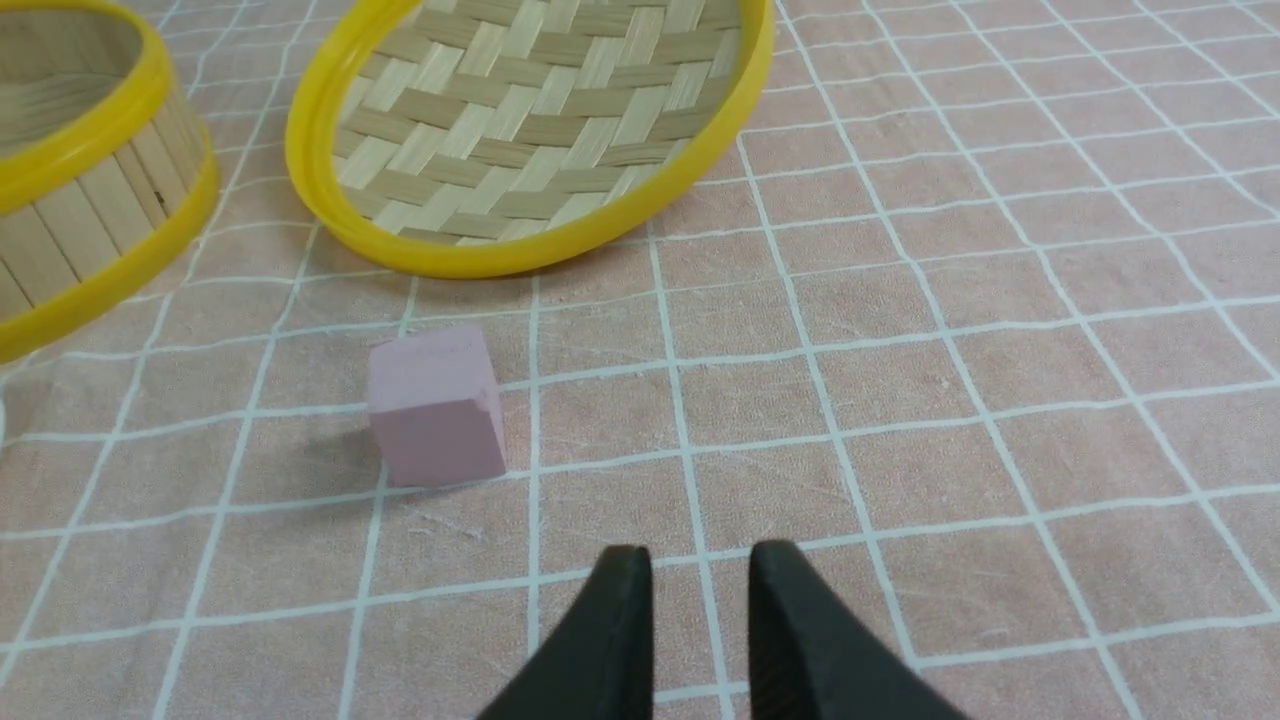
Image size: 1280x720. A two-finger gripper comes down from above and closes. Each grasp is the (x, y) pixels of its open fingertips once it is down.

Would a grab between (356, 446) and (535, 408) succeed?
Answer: Yes

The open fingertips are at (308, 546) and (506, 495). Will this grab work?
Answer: No

